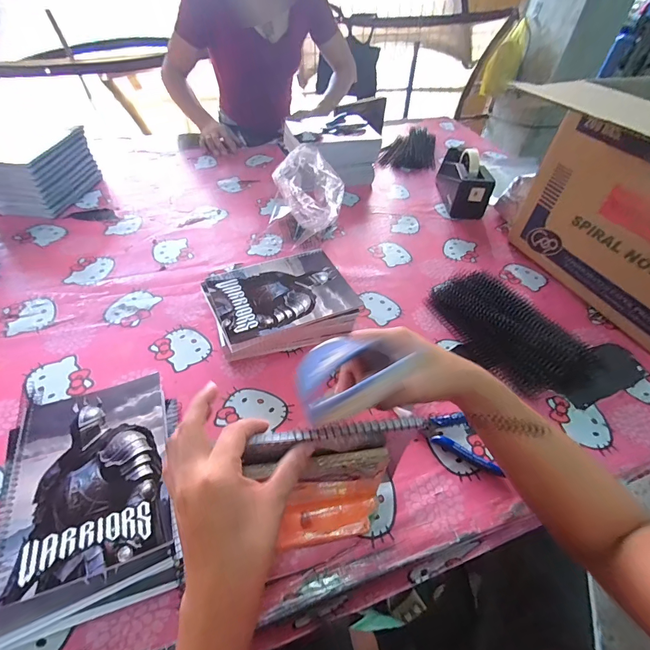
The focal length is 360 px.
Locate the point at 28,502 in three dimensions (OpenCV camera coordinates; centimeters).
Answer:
(-28.7, 17.2, 34.8)

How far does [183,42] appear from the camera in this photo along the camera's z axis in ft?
3.549

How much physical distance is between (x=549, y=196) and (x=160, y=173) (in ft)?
2.938

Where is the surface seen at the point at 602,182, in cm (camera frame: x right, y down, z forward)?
(45.7, -23.5, 59.0)

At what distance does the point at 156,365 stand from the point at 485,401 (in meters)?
0.434

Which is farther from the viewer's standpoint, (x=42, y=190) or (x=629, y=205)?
(x=42, y=190)

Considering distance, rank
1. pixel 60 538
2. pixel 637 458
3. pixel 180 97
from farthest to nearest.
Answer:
pixel 180 97 → pixel 637 458 → pixel 60 538

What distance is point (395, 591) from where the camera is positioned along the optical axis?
0.398 m

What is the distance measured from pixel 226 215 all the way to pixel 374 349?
23.98 inches

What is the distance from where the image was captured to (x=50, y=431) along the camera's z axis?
39.7cm

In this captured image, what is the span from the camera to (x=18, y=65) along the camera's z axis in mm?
1364

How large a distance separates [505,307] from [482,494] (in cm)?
28.2

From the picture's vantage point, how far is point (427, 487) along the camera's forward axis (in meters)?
0.416

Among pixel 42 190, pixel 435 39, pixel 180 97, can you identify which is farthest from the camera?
pixel 435 39

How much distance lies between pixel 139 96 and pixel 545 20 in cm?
196.5

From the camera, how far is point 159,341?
1.800ft

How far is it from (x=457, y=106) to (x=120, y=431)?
2306 mm

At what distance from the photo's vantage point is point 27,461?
373mm

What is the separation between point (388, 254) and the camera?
0.736m

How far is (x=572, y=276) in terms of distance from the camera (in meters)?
0.667

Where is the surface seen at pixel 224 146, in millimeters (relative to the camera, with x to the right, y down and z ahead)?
(-281, -501, 1009)

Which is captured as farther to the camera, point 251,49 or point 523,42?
point 523,42

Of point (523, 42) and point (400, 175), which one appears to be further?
point (523, 42)
